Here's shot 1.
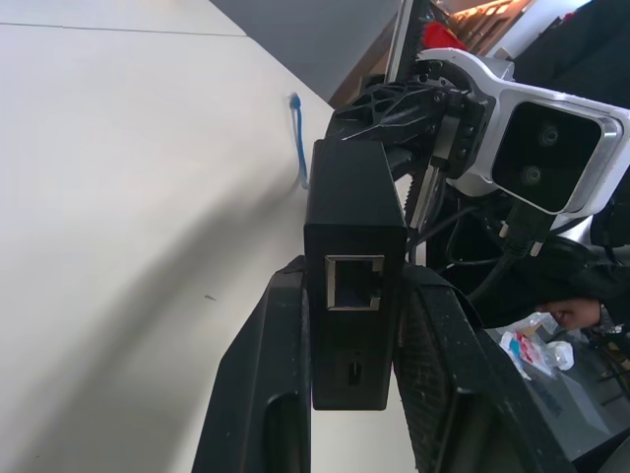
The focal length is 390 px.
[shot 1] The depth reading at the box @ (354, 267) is 8.0 cm.
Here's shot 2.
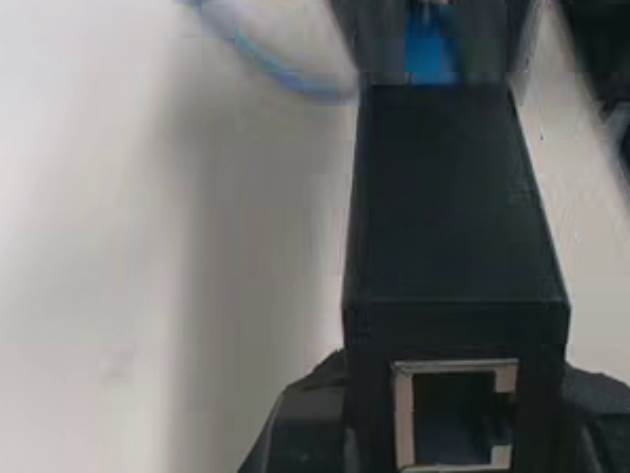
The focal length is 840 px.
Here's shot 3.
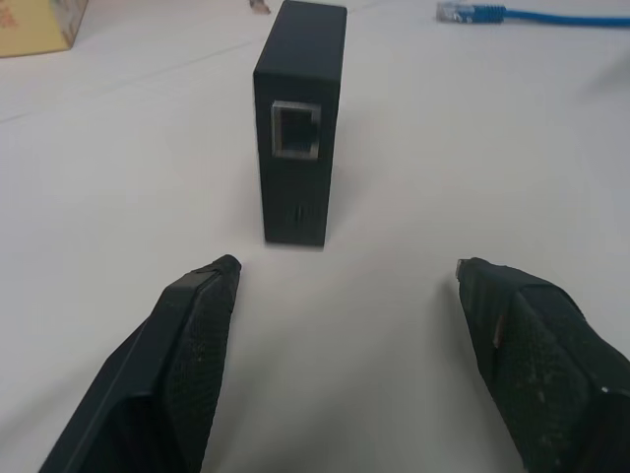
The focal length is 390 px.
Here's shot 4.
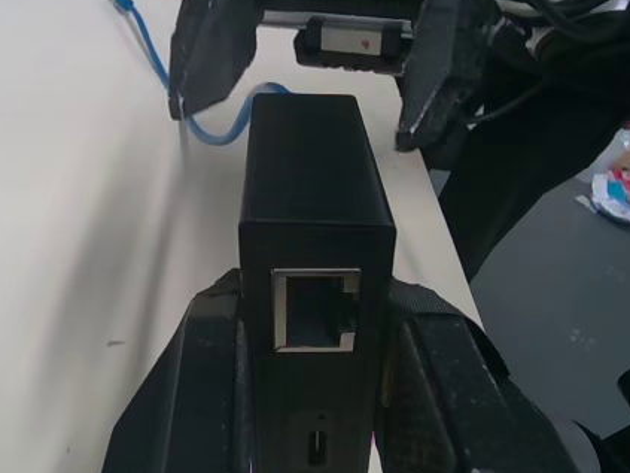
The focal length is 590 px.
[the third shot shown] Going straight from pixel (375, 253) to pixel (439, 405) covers 4.8 cm.
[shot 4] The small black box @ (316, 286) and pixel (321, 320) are 0.5 cm apart.
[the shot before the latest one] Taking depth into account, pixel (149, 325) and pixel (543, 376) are 6.7 cm apart.
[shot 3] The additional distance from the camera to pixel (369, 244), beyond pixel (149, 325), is 5.6 cm.
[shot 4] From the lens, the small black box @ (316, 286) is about 8.0 cm away.
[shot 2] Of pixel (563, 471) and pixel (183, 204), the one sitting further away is pixel (183, 204).
